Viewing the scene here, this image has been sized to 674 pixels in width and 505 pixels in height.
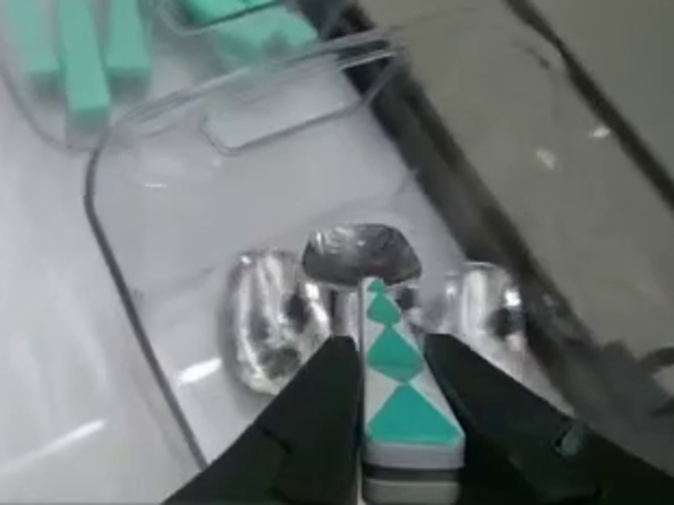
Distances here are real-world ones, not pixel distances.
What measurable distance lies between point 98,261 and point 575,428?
9.34 inches

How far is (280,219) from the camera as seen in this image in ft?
1.00

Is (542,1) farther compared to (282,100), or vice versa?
(542,1)

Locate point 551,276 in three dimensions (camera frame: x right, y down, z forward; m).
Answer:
(0.093, 0.010, 0.307)

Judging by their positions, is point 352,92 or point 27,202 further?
point 352,92

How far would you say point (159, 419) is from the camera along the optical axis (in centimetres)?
25.8

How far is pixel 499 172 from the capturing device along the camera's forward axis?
0.34 m

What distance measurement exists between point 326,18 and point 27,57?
0.14 m

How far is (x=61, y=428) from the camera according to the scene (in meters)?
0.25

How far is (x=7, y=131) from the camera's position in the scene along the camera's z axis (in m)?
0.29

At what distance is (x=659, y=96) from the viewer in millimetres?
1666

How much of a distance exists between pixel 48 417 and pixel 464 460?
0.683 ft

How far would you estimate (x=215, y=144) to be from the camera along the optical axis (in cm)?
31.4

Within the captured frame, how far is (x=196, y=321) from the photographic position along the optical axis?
0.906 feet

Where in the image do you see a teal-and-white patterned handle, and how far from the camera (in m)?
[384, 380], 0.090 m

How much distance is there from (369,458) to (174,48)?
0.28 meters

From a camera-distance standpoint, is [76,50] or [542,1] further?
[542,1]

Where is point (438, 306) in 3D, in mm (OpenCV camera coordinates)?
(40, 21, 278)
